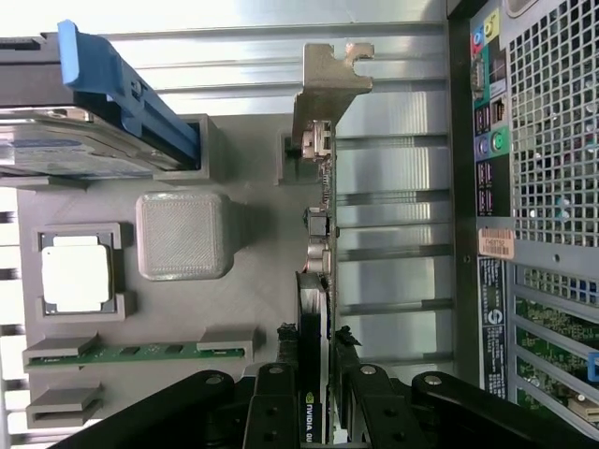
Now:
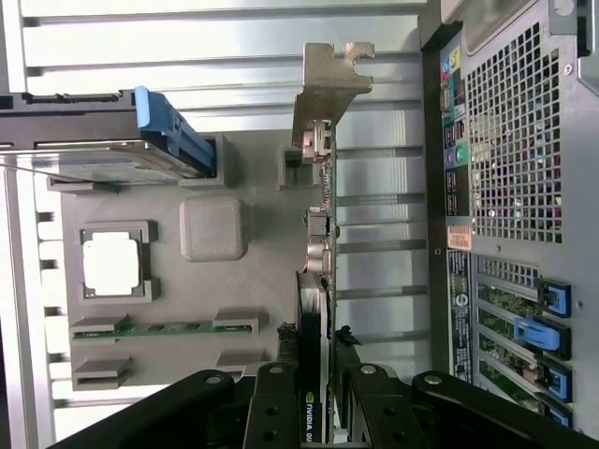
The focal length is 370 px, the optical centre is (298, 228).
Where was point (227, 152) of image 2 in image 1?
[215, 140]
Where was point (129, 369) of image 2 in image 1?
[100, 399]
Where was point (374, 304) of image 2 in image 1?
[389, 320]
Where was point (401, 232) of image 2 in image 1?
[421, 235]
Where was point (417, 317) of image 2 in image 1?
[441, 336]
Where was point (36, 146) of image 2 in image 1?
out of view
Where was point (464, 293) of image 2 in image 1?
[498, 308]
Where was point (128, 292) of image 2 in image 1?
[97, 308]
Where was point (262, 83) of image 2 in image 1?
[259, 59]
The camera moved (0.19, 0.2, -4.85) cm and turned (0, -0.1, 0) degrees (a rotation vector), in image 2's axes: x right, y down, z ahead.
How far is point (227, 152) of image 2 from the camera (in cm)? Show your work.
Same point in image 1: (215, 140)
Lens distortion: small
Without the rotation = (215, 140) rotated by (0, 0.1, 0) degrees = (216, 140)
Parallax in y = 140 − 152 = -12 px
Pixels from centre = 140 − 228 = -88 px
Depth = (focal length × move down − pixels from centre × move ahead) / parallax = (370 × 0.2 − (-88) × (-4.85)) / (-12) = (74 − 426.8) / (-12) = -352.8 / (-12) = 29.4 cm
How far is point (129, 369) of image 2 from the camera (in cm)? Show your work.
Same point in image 1: (100, 399)
Lens distortion: small
Without the rotation = (100, 399) rotated by (0, 0.1, 0) degrees = (101, 399)
Parallax in y = 399 − 369 = 30 px
Pixels from centre = 399 − 228 = 171 px
Depth = (focal length × move down − pixels from centre × move ahead) / parallax = (370 × 0.2 − 171 × (-4.85)) / 30 = (74 − (-829.35)) / 30 = 903.35 / 30 = 30.1 cm
